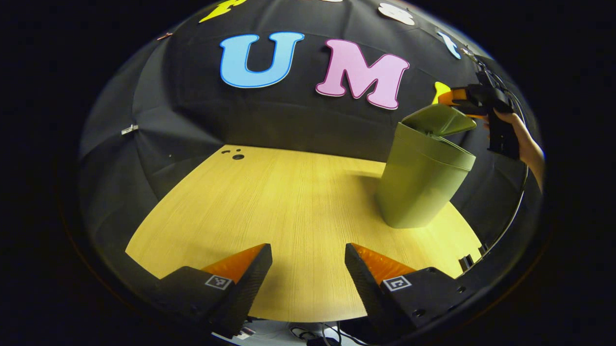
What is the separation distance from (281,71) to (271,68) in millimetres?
45

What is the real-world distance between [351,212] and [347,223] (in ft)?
0.178

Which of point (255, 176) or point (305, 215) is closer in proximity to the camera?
point (305, 215)

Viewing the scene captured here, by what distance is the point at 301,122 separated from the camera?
0.615 m

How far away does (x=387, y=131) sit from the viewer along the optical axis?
1.996 ft

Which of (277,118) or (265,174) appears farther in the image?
(277,118)

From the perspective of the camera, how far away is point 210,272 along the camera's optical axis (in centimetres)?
7.4

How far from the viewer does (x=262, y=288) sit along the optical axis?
0.198m

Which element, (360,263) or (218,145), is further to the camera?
(218,145)

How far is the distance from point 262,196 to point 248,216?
0.093 meters

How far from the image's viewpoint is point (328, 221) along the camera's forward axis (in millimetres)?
380

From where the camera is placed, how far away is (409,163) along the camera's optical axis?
313mm

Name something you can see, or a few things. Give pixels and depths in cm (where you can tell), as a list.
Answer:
- cable (516, 214)
- wooden table (287, 202): 43.1 cm
- olive green bin (420, 183): 28.2 cm

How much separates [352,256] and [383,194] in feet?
1.215

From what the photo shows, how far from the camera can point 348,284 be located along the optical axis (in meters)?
0.221

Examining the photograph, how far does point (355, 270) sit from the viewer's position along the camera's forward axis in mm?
102

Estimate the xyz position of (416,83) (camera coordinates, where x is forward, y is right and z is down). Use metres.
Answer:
(0.438, 0.460, -0.440)

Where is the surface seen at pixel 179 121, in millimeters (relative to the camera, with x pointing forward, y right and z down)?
(519, -609, -288)
